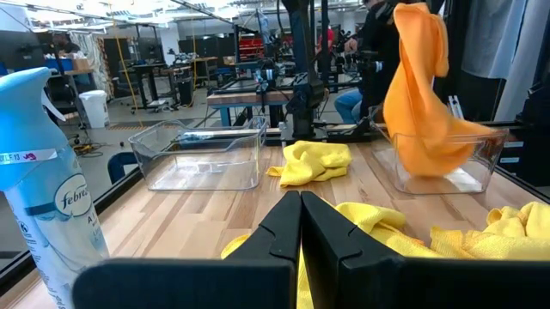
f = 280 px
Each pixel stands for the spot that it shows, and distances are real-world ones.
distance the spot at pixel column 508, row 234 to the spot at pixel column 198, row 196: 46.1 cm
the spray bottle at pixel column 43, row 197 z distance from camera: 24.0 cm
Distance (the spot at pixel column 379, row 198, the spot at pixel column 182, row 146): 40.2 cm
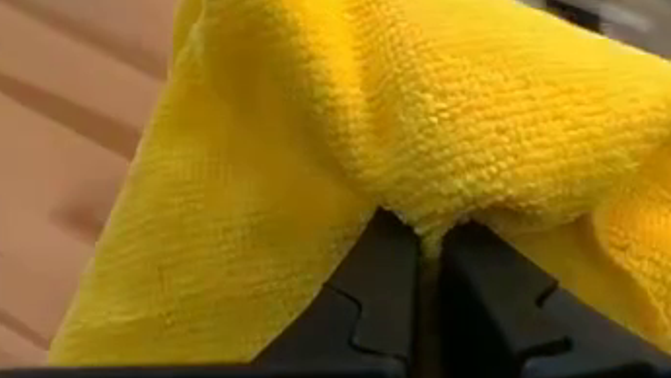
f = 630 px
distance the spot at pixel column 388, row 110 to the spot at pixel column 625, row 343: 4.8 cm
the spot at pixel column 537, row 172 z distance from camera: 8.8 cm
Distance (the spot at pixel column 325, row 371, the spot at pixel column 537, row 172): 6.0 cm
